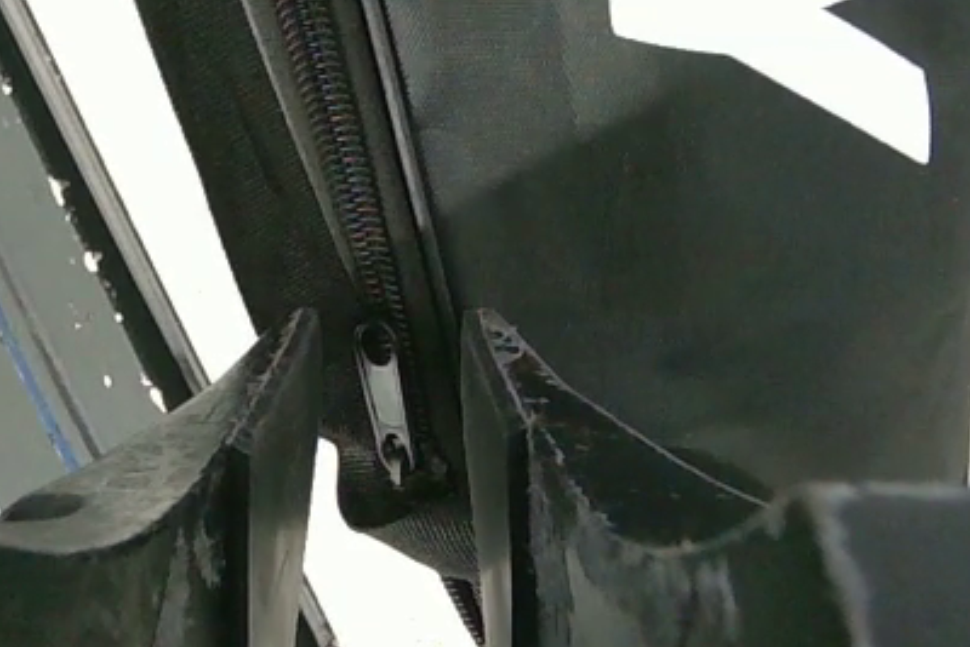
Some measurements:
Does the hand's line of travel pass the bag located at (x=583, y=18) at a distance of 0.8 inches or less? no
Tell me whether the jaws would still fall short of the bag located at (x=583, y=18) once pushed 1 inch along their axis. yes
